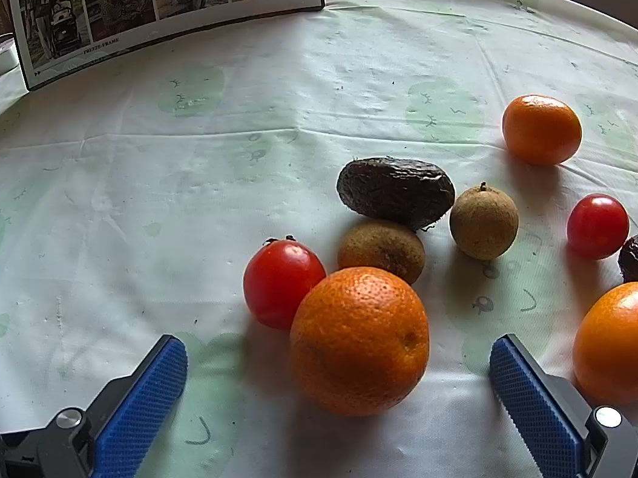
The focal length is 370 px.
In real life, the one that is shorter in length out of the kiwi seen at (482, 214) and the large orange seen at (358, 334) is the kiwi.
Considering only the image's vertical axis, the way the large orange seen at (358, 334) lies from the dark avocado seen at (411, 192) is down.
To place the kiwi at the large orange seen at (358, 334), the robot would have to move it horizontally to the left in the image.
Shifting the dark avocado seen at (411, 192) onto where the kiwi seen at (482, 214) is means going, along the camera's axes, 0.026 m right, 0.007 m down and 0.003 m forward.
the kiwi is the destination; in depth from the camera, the large orange seen at (358, 334) goes farther
